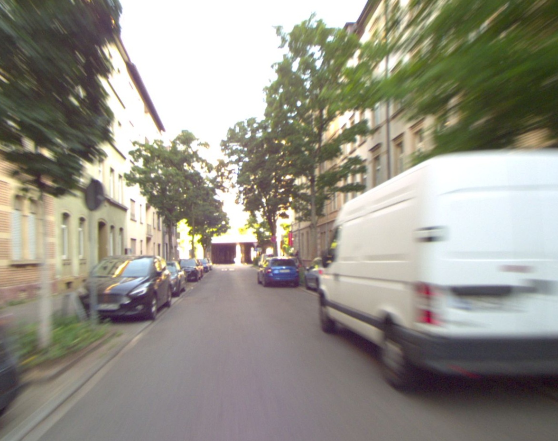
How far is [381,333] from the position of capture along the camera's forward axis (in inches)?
196

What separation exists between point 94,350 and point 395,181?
18359mm

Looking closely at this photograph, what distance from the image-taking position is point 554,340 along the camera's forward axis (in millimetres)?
4104

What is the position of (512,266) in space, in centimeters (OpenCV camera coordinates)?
(204, 43, 415)

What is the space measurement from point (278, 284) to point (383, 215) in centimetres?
1559

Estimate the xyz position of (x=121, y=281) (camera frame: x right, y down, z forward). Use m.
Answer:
(-3.96, 1.51, 10.25)

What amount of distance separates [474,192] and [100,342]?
6.34 metres

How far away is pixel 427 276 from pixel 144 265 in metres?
8.73

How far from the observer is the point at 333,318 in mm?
7292

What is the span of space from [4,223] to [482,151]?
12233 millimetres

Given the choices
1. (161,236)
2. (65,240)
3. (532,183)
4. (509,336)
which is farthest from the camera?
(161,236)

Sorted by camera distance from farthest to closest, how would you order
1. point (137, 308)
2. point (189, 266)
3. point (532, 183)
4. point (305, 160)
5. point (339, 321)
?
point (189, 266) > point (305, 160) > point (137, 308) > point (339, 321) > point (532, 183)

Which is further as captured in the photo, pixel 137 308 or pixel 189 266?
pixel 189 266

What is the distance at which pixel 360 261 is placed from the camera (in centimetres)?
591

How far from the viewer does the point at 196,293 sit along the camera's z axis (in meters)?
18.7

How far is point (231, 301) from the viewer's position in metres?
15.4

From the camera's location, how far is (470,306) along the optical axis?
4.08 metres

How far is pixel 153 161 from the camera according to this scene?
22.2 metres

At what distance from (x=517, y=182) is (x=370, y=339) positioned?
91.3 inches

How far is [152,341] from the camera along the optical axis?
8181mm

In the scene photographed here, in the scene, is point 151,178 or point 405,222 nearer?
point 405,222

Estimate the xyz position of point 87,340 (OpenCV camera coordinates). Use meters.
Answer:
(-3.63, 2.24, 7.56)

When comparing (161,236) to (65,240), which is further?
(161,236)
